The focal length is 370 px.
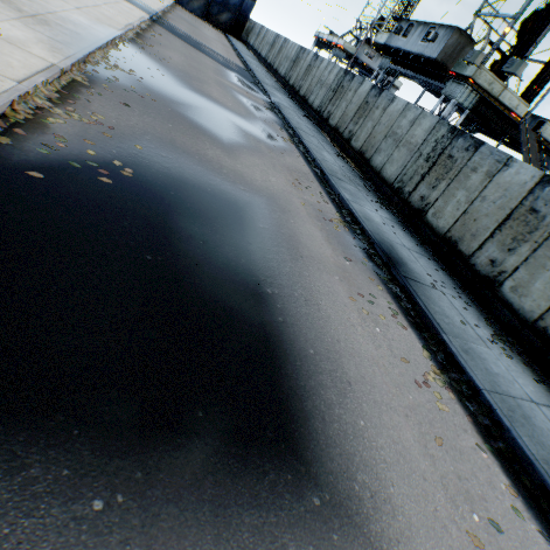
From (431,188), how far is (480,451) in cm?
913

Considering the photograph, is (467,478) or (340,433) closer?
(340,433)

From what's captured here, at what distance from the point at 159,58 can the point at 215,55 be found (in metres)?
12.5

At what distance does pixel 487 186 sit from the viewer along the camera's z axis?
10223mm

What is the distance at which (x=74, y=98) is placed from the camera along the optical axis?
7.00 m

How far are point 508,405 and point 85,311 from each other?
20.3 ft

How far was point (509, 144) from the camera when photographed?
2593 centimetres

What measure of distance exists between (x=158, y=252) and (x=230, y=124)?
27.4 ft

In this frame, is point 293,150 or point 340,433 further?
point 293,150

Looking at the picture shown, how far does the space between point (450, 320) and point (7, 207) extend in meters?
7.50

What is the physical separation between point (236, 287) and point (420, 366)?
10.5 feet

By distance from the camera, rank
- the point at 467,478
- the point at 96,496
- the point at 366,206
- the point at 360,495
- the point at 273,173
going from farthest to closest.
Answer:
the point at 366,206
the point at 273,173
the point at 467,478
the point at 360,495
the point at 96,496

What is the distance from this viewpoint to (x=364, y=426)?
426 cm

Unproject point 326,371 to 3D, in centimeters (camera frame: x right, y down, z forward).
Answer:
(63, 115, 464)

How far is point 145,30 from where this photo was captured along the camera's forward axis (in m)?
17.4

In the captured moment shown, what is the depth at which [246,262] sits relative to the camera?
5654 millimetres

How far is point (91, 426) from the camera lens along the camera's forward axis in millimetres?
2824

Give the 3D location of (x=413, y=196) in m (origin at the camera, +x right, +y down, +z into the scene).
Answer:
(4.88, -2.78, 12.71)

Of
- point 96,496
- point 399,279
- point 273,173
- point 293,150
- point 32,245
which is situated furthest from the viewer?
point 293,150

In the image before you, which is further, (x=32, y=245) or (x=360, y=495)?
(x=32, y=245)

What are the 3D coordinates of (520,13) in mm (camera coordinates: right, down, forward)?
(14201, -15146, 19760)

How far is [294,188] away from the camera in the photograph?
9.85 metres

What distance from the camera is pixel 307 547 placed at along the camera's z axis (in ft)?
9.75
